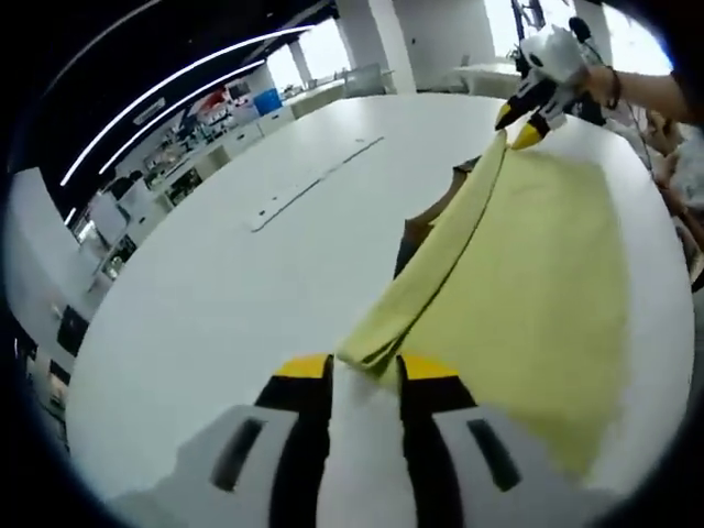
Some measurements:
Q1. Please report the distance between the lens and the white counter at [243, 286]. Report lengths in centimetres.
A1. 22.8 cm

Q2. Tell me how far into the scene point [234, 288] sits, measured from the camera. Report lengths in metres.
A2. 0.230 m

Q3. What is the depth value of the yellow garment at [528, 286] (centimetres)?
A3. 14.0 cm

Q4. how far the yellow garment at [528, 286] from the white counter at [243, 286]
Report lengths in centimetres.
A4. 26.8 cm

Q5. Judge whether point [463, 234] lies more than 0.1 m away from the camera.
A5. Yes

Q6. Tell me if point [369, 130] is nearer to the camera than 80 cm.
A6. Yes

